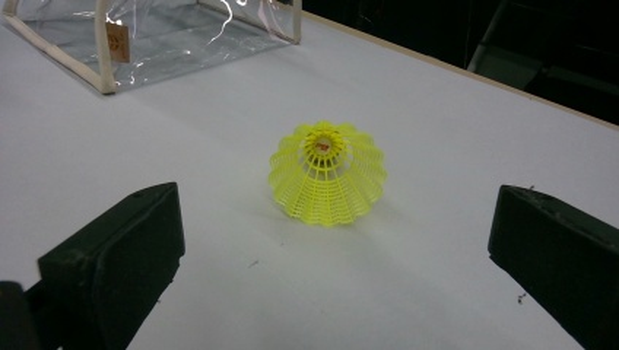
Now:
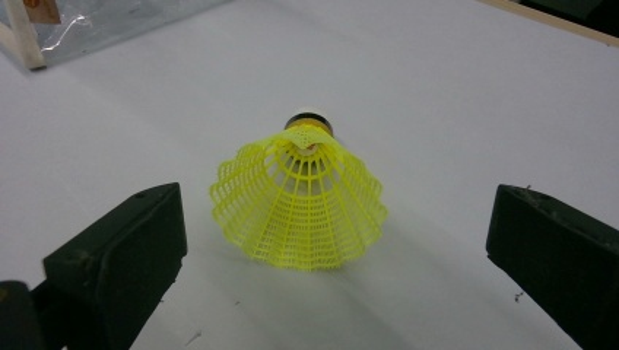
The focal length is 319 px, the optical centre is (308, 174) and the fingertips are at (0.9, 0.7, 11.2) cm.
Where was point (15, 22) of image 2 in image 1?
[102, 59]
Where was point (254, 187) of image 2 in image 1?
[291, 168]
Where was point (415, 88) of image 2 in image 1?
[397, 118]
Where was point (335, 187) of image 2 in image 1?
[345, 172]
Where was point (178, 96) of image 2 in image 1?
[219, 116]
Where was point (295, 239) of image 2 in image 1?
[319, 208]
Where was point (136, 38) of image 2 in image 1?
[181, 77]
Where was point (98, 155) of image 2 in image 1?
[162, 151]
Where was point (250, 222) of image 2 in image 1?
[288, 192]
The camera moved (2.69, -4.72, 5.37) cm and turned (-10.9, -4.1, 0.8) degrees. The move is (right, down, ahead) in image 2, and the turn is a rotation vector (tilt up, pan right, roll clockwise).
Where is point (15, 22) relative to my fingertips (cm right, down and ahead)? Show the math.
Match in image 1: (102, 59)
Lens distortion: small
Corrected for the turn = (102, 59) rotated by (10.9, 4.1, -0.8) degrees = (114, -5)
Disparity in x = 114 - 15 = 99 px
Pixels from centre = 114 - 308 = -194 px
Depth = (focal length × move right - pixels from centre × move ahead) / disparity = (319 × 2.69 - (-194) × 5.37) / 99 = (858.11 - (-1041.78)) / 99 = 1899.89 / 99 = 19.2 cm
Right of the camera ≈ -17.8 cm
Down from the camera ≈ -9.2 cm
From the fingertips = (right, down, depth) - fingertips = (-17.8, -9.2, 19.2) - (0.9, 0.7, 11.2) = (-18.7, -9.9, 8.0) cm
Between the fingers? no
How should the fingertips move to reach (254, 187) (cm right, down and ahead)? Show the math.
Match in image 1: (291, 168)
Lens distortion: small
Corrected for the turn = (291, 168) rotated by (10.9, 4.1, -0.8) degrees = (313, 106)
Disparity in y = 106 - 187 = -81 px
Pixels from centre = 106 - 174 = -68 px
Depth = (focal length × move down - pixels from centre × move ahead) / disparity = (319 × (-4.72) - (-68) × 5.37) / (-81) = (-1505.68 - (-365.16)) / (-81) = -1140.52 / (-81) = 14.1 cm
Right of the camera = (x - centre x) × depth / focal length = (254 - 308) × 14.1 / 319 = -2.4 cm
Down from the camera = (y - centre y) × depth / focal length = (187 - 174) × 14.1 / 319 = 0.6 cm
From the fingertips = (right, down, depth) - fingertips = (-2.4, 0.6, 14.1) - (0.9, 0.7, 11.2) = (-3.3, -0.1, 2.9) cm
Between the fingers? no
